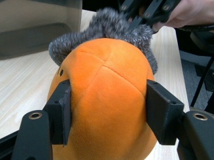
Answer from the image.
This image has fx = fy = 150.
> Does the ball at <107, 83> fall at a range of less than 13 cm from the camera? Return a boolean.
true
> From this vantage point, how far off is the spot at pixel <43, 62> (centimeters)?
Estimated at 29.1 cm.
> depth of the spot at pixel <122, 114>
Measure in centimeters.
Looks like 8.1 cm.
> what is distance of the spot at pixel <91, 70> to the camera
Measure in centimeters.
8.6 cm or so.
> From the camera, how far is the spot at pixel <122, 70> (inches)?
3.4 in.
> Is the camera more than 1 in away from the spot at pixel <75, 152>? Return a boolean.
true
